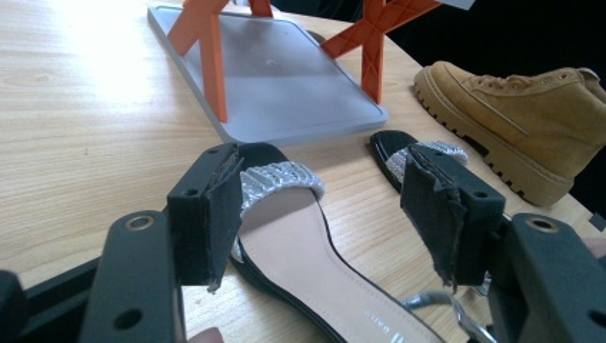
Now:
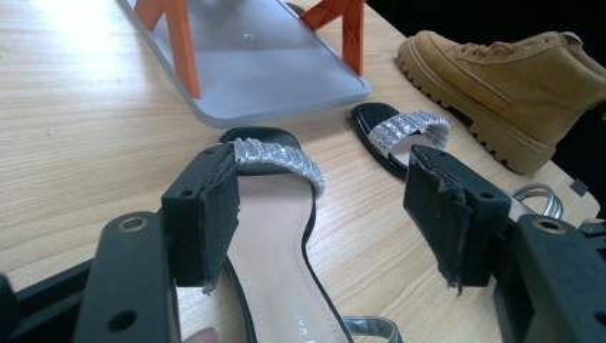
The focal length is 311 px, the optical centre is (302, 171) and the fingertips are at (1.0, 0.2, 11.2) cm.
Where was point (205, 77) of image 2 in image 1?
[231, 102]
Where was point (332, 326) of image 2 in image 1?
out of view
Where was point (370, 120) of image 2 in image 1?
[389, 147]
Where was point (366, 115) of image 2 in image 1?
[385, 142]
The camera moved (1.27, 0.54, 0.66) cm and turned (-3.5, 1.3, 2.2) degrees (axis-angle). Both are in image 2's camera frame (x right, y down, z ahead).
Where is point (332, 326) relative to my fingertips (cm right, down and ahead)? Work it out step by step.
Match in image 1: out of view, so can't triangulate
Depth by eye: about 15.7 cm
Right of the camera = (x - centre x) * depth / focal length = (332 - 302) * 15.7 / 311 = 1.5 cm
Down from the camera = (y - centre y) * depth / focal length = (326 - 171) * 15.7 / 311 = 7.8 cm
Offset = (right, down, depth) - fingertips = (1.5, 7.8, 15.7) - (1.0, 0.2, 11.2) = (0.5, 7.6, 4.5) cm
Between the fingers? no
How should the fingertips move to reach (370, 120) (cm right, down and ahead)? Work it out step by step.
Match in image 1: (389, 147)
Lens distortion: small, but the point shifts too little to triangulate reliably
Depth by eye: about 34.5 cm
Right of the camera = (x - centre x) * depth / focal length = (370 - 302) * 34.5 / 311 = 7.5 cm
Down from the camera = (y - centre y) * depth / focal length = (120 - 171) * 34.5 / 311 = -5.7 cm
Offset = (right, down, depth) - fingertips = (7.5, -5.7, 34.5) - (1.0, 0.2, 11.2) = (6.5, -5.9, 23.3) cm
Between the fingers? no
